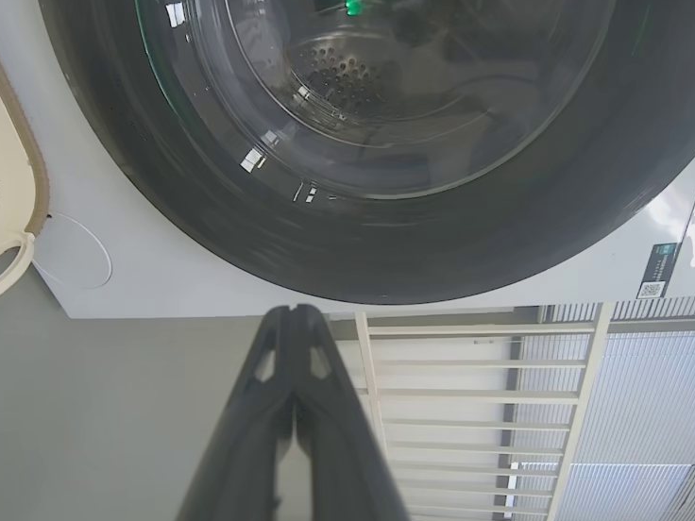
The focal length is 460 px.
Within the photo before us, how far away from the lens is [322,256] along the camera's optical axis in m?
0.399

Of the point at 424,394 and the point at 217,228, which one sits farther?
the point at 424,394

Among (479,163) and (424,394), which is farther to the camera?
(424,394)

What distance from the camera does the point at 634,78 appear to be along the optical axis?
12.34 inches

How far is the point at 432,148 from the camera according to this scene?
1.255ft

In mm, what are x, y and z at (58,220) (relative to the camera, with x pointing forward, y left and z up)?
(448, 298, 40)

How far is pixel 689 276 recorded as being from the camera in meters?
0.442

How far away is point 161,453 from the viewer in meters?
0.775

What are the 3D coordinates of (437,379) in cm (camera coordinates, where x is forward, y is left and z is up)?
(168.2, -31.3, -42.0)

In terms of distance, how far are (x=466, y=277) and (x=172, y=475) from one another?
683 mm

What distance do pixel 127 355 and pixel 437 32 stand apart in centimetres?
63.1

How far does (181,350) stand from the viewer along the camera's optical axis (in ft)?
2.863

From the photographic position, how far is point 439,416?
1.735 meters

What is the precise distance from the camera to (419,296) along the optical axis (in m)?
0.409

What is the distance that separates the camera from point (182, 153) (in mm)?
347

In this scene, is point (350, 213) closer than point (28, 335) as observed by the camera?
Yes

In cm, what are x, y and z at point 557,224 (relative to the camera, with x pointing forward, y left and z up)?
(37.1, -16.2, 2.8)

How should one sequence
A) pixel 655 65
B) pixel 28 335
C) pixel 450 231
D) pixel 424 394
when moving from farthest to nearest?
1. pixel 424 394
2. pixel 28 335
3. pixel 450 231
4. pixel 655 65

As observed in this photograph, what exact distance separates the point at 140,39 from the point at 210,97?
63 mm

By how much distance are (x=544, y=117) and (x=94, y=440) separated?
65.9cm

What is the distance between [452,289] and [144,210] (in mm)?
296

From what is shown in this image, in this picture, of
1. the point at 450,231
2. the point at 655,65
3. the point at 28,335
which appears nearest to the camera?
the point at 655,65

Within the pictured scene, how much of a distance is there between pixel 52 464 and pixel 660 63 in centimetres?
70.7
